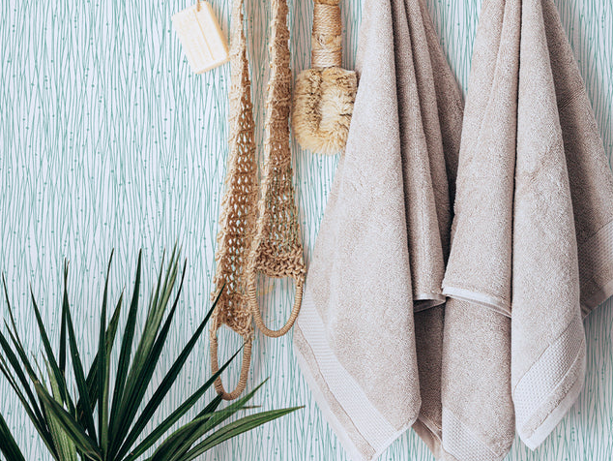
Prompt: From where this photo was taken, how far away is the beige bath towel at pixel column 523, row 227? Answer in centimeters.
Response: 119.9 cm, roughly.

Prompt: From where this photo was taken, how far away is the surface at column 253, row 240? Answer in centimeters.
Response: 125.9 cm, roughly.

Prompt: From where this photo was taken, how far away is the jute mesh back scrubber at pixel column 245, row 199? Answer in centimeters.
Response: 128.7 cm, roughly.

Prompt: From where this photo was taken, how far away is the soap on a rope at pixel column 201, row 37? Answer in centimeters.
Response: 129.8 cm, roughly.

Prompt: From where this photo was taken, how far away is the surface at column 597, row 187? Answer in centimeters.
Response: 125.5 cm, roughly.

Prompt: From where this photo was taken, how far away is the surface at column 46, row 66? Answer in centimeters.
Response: 132.4 cm, roughly.

